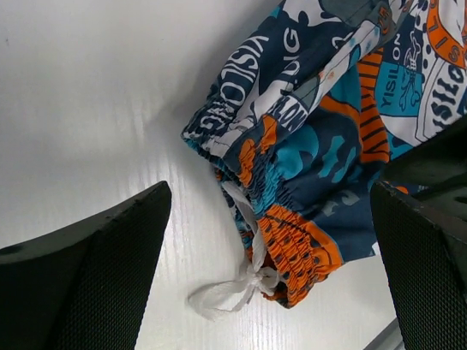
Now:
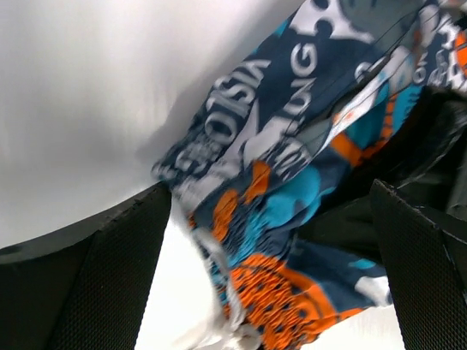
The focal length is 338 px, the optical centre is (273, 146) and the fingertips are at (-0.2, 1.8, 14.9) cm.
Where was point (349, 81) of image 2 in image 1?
[328, 49]
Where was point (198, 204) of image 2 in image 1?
[227, 150]
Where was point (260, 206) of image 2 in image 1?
[272, 158]
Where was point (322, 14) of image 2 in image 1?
[305, 2]
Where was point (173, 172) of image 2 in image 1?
[199, 133]
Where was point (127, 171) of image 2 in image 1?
[155, 139]
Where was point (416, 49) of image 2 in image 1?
[382, 21]
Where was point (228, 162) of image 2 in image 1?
[242, 118]
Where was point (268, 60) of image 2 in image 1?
[267, 37]
